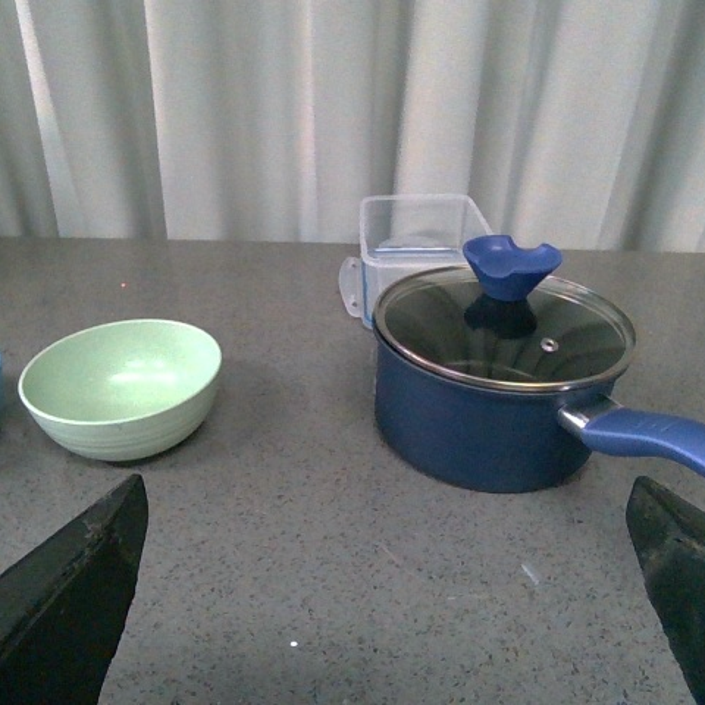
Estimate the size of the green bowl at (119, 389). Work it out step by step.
True span ≈ 12.5 cm
Edges: (19, 390), (215, 390)
Apparent span = 215 - 19 = 196 px
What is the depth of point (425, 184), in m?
0.713
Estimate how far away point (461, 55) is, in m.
0.635
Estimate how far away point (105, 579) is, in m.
0.084
